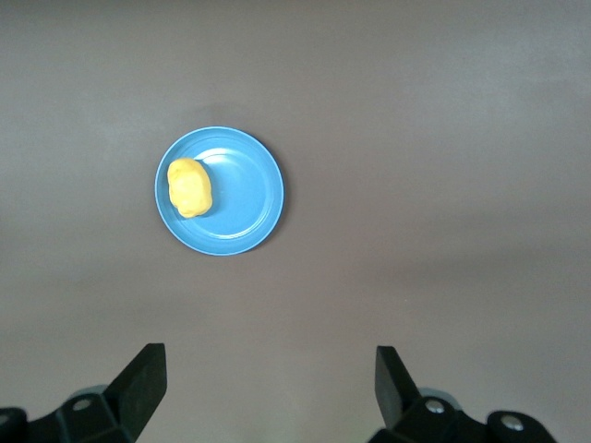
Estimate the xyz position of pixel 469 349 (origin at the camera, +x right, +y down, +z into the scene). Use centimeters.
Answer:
(29.3, 21.6, 60.4)

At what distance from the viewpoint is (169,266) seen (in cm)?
59.4

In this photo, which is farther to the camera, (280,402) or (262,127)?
(280,402)

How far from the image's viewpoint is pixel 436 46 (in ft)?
1.71

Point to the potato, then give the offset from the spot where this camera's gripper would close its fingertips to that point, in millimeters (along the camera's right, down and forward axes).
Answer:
(191, 187), offset (-143, -111, 355)

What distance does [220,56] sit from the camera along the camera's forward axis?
533mm

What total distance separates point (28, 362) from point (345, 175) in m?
0.65

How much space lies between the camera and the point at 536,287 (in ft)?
1.91

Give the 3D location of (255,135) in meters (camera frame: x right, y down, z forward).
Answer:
(-0.066, -0.136, 0.552)

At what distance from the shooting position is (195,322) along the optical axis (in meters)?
0.61

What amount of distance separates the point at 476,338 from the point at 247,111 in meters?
0.53

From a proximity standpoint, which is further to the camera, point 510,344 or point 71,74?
point 510,344

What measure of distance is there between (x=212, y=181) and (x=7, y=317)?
1.451ft

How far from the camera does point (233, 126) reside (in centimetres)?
55.1

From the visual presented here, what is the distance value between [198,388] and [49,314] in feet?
0.95

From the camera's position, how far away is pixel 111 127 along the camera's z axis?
0.56 m

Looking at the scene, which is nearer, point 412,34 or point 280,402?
point 412,34

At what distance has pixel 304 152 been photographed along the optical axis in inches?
21.83
